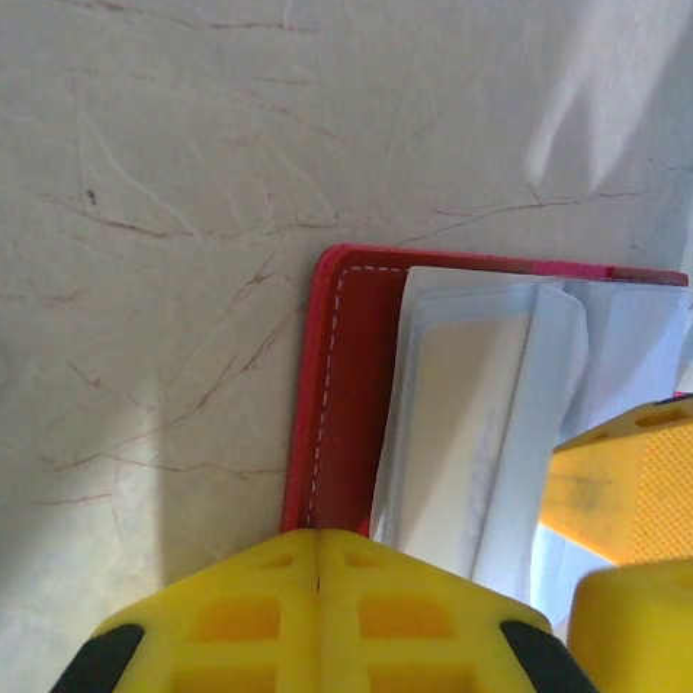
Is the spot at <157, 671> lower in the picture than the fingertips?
Yes

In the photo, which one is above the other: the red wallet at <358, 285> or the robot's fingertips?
The red wallet at <358, 285>

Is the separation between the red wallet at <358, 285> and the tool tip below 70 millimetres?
Yes

